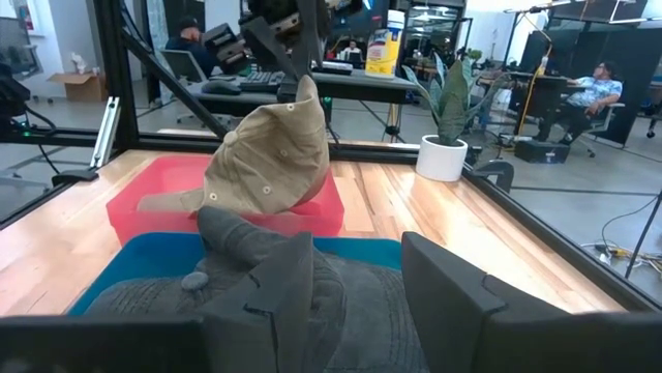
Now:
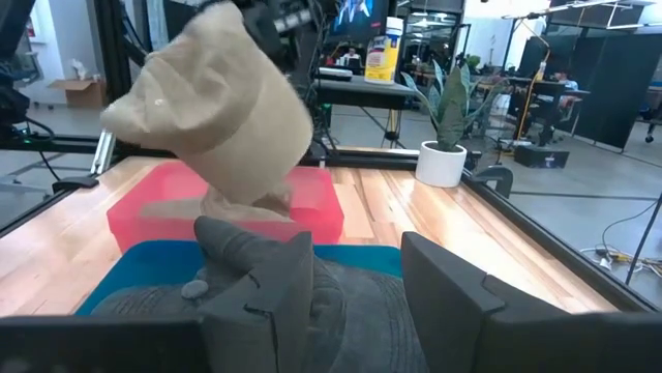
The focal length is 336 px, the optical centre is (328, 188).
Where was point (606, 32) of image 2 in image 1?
[609, 27]
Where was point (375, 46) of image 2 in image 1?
[376, 39]
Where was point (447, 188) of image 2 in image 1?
[447, 182]
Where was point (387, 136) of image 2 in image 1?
[387, 130]
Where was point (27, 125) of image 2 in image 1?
[26, 118]
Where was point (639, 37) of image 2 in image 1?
[642, 32]
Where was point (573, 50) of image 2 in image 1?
[575, 44]
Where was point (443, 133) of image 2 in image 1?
[444, 127]
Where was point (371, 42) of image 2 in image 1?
[372, 36]
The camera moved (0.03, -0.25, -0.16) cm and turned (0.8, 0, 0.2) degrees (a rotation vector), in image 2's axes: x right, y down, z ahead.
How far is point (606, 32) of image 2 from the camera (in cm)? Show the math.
Match in image 1: (609, 27)
Lens distortion: small
Without the rotation = (609, 27) rotated by (-0.8, 0, -0.2) degrees = (607, 32)
Parallax in x = 607 - 606 = 1 px, too small to triangulate
Estimated depth: about 340.9 cm
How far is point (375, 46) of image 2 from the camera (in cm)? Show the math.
Match in image 1: (376, 39)
Lens distortion: small
Without the rotation = (376, 39) rotated by (-0.8, 0, -0.2) degrees = (375, 44)
Parallax in y = 44 - 46 = -2 px, too small to triangulate
Estimated depth: about 107.4 cm
